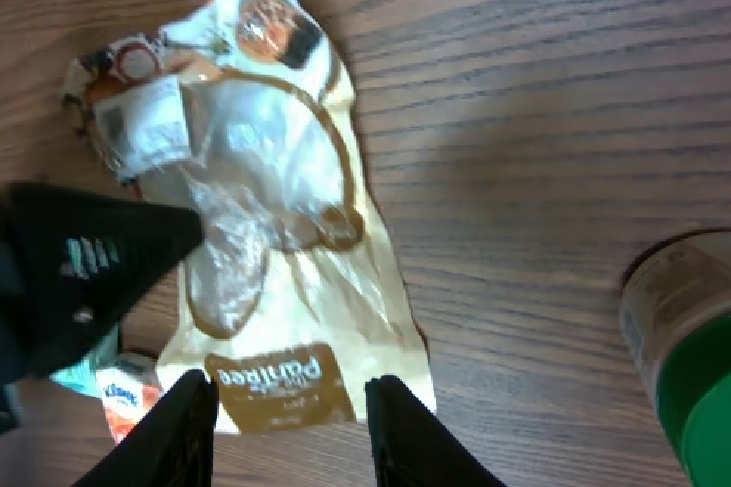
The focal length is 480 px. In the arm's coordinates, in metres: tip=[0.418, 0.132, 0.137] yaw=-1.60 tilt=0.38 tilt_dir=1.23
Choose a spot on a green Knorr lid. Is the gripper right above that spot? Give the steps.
Green Knorr lid: pixel (719, 377)
Where the gripper would land: (417, 208)
Offset right in the picture ≈ 0.090 m
Offset up in the picture ≈ -0.013 m
Picture right, in the arm's axes = (cos(yaw), sin(yaw)) = (cos(-1.60), sin(-1.60)) = (-0.029, -1.000)
Picture up, in the arm's axes = (-sin(yaw), cos(yaw)) = (1.000, -0.029)
Move = offset right × picture right + offset up × picture up = 0.090 × (-0.029, -1.000) + (-0.013) × (1.000, -0.029) = (-0.016, -0.090) m
Target = tip + move = (0.418, 0.132) + (-0.016, -0.090) = (0.402, 0.042) m
Distance to move = √((-0.016)² + (-0.090)²) = 0.091 m
Lined up (within 0.02 m)? 0.091 ≥ 0.02, so no
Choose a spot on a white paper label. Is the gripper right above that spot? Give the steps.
White paper label: pixel (139, 115)
Where the gripper would land: (417, 208)
Offset right in the picture ≈ -0.129 m
Offset up in the picture ≈ 0.040 m
Picture right, in the arm's axes = (cos(yaw), sin(yaw)) = (cos(-1.60), sin(-1.60)) = (-0.029, -1.000)
Picture up, in the arm's axes = (-sin(yaw), cos(yaw)) = (1.000, -0.029)
Move = offset right × picture right + offset up × picture up = -0.129 × (-0.029, -1.000) + 0.040 × (1.000, -0.029) = (0.044, 0.128) m
Target = tip + move = (0.418, 0.132) + (0.044, 0.128) = (0.462, 0.260) m
Distance to move = √(0.044² + 0.128²) = 0.135 m
Lined up (within 0.02 m)? 0.135 ≥ 0.02, so no
